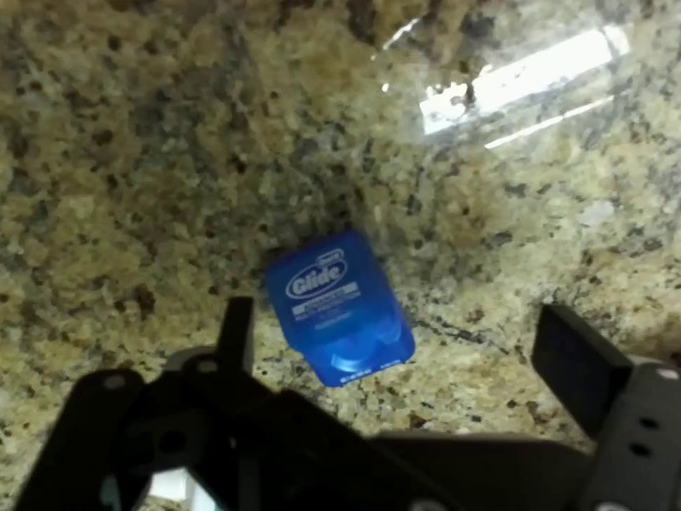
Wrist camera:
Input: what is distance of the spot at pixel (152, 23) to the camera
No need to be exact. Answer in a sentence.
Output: That's 16 cm.
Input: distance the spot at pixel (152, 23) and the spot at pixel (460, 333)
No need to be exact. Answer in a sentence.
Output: They're about 16 cm apart.
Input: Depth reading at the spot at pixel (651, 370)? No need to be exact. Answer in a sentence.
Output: I'd say 12 cm.
